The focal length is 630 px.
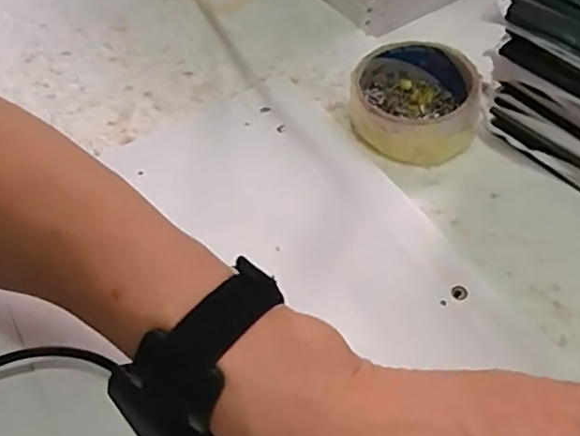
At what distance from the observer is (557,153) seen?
0.403 metres

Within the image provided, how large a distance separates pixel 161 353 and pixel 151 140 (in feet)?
0.743

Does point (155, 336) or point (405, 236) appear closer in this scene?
point (155, 336)

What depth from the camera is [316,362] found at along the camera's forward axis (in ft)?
0.796

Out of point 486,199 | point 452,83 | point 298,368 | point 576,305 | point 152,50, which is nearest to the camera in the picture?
point 298,368

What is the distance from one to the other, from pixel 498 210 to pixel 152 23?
13.27 inches

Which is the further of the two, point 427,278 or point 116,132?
point 116,132

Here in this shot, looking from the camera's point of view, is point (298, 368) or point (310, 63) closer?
point (298, 368)

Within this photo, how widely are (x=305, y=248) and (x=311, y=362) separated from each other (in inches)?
5.34

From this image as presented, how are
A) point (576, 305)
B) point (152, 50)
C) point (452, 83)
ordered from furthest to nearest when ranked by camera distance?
point (152, 50), point (452, 83), point (576, 305)

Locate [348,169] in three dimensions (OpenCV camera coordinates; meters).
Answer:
(0.038, -0.032, 0.416)

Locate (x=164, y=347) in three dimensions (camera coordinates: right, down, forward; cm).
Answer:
(-4.7, 4.8, 24.0)

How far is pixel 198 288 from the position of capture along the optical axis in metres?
0.251

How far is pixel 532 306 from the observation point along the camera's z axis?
1.149 feet

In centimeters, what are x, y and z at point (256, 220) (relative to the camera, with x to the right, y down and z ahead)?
(-2.0, 0.2, 38.0)

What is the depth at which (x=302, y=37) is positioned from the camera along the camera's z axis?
525mm

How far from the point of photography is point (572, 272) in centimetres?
36.6

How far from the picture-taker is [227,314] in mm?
250

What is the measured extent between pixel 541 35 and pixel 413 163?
0.361 ft

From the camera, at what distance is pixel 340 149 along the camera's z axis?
430 millimetres

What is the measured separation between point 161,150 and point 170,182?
30 mm

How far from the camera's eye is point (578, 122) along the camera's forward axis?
383 mm

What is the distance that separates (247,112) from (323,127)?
2.14 inches
